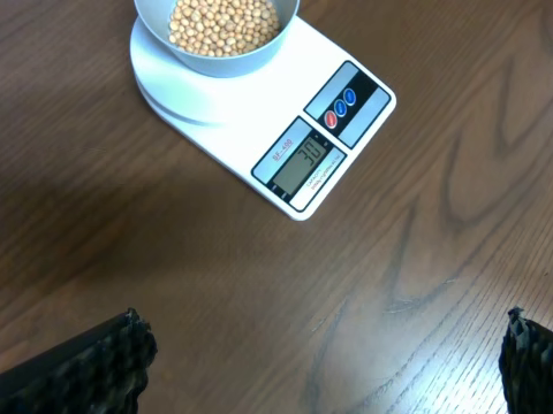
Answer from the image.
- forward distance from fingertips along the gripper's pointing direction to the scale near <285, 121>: 25.1 cm
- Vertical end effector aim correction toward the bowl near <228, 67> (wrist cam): Up
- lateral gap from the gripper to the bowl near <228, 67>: Left 7.5 cm
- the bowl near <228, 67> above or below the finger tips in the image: Above
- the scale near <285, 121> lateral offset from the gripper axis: Left 3.8 cm
